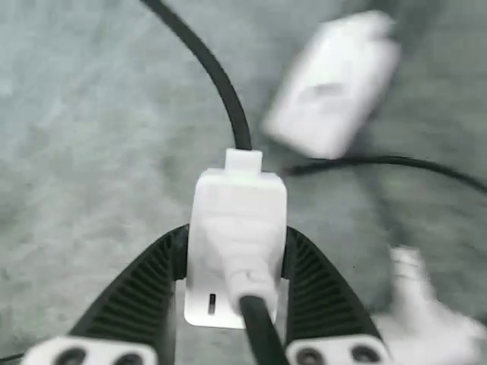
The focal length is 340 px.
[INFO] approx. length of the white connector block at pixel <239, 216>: 0.060 metres.
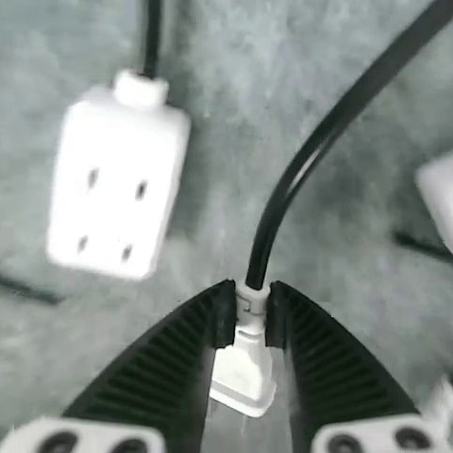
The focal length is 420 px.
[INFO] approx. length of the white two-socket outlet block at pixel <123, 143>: 0.057 metres.
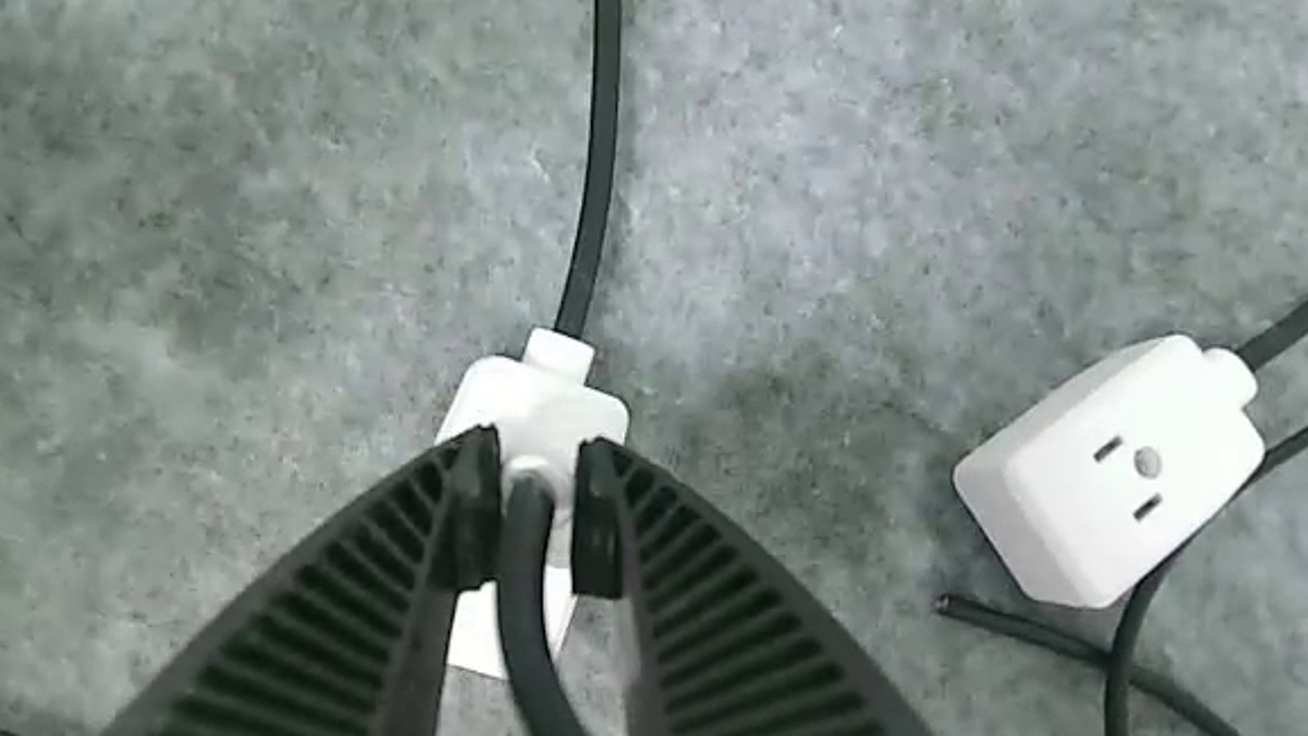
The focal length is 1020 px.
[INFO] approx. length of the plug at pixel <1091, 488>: 0.058 metres.
